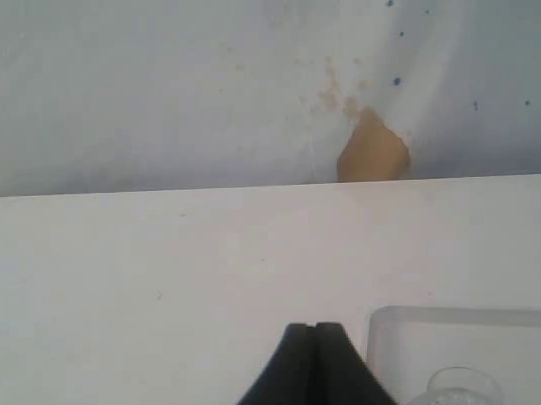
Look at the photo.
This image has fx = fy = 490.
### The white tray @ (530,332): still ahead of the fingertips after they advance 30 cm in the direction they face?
No

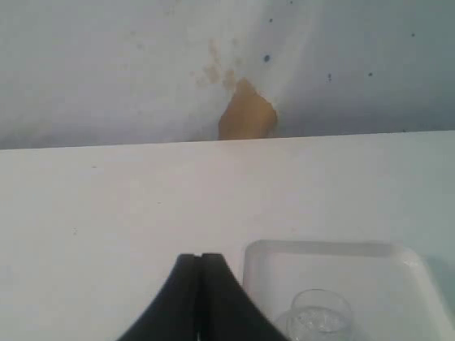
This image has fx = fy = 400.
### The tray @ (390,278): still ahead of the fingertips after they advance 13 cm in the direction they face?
Yes

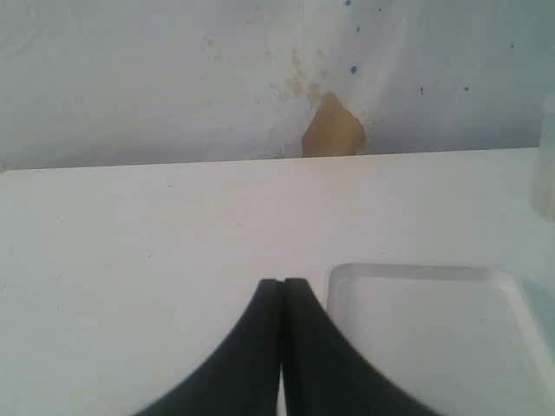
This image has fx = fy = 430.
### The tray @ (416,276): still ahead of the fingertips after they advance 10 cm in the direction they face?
Yes

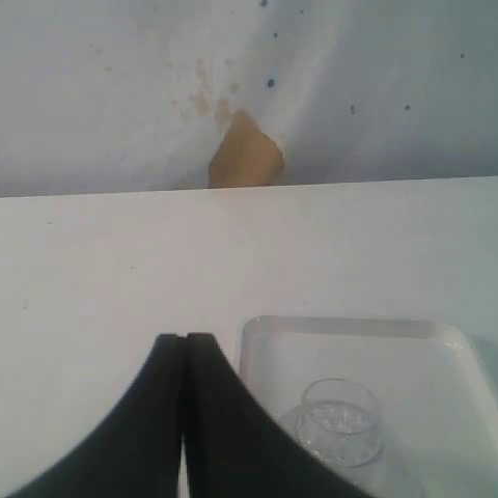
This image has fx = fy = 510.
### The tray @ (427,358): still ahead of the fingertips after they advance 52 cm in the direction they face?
No

